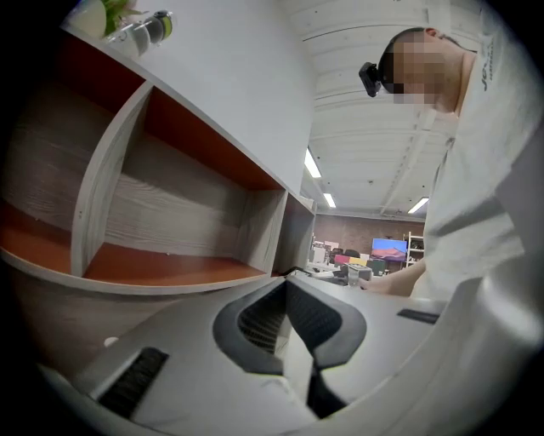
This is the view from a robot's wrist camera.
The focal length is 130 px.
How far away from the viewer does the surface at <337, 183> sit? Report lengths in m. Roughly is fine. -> 3.3 m
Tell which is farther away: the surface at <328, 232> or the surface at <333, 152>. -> the surface at <328, 232>
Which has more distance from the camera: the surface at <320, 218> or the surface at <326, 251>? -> the surface at <320, 218>
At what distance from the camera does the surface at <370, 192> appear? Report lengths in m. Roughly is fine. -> 3.3 m
